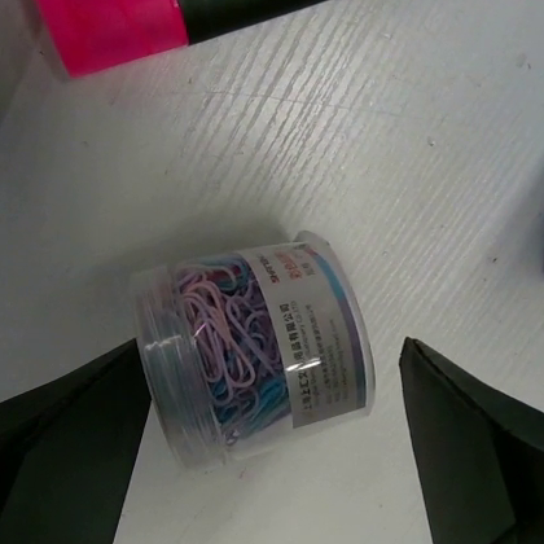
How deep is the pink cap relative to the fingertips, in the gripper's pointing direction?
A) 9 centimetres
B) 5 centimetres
B
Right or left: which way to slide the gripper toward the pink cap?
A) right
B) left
B
